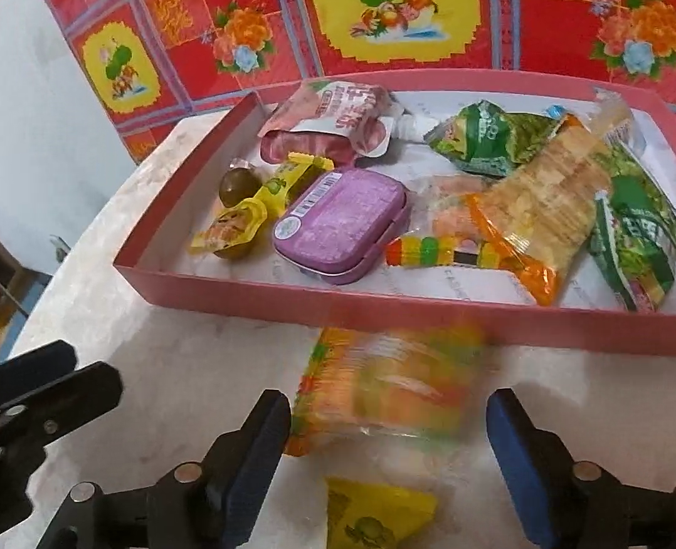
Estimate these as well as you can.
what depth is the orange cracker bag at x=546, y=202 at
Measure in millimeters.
Estimated at 135 millimeters.
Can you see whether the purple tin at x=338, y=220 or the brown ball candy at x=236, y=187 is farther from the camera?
The brown ball candy is more distant.
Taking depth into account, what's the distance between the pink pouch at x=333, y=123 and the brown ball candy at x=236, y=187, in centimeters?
6.4 centimeters or so.
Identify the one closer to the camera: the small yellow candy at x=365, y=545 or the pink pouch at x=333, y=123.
That's the small yellow candy.
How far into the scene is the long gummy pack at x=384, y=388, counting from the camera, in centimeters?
Close to 11.0 centimeters.
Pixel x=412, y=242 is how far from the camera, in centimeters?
It's roughly 15.2 centimeters from the lens.
